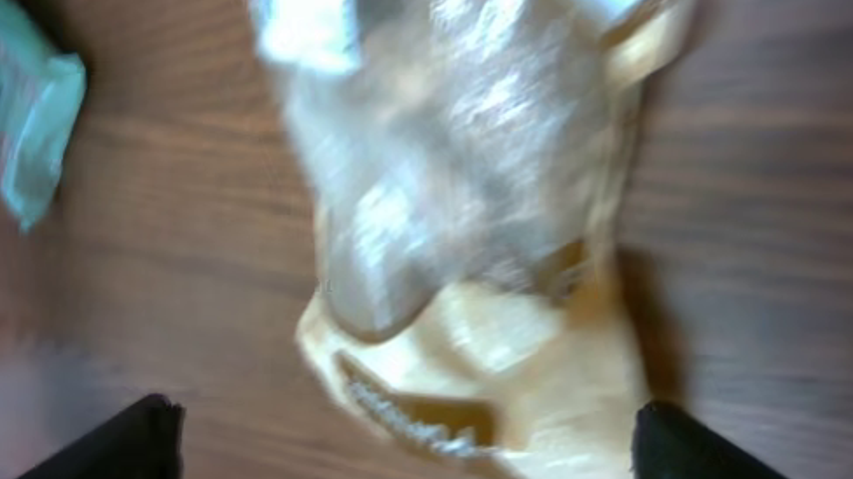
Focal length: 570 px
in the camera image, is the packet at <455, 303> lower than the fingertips No.
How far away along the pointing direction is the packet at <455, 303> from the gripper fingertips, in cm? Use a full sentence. Moving straight along its axis, the tool tip reaches the level of the packet at <455, 303> after 7.0 centimeters.
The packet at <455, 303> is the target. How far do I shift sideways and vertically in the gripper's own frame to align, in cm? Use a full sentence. Aligning the claw with the packet at <455, 303> in the gripper's own frame takes 1.0 centimeters to the right and 2.1 centimeters down.
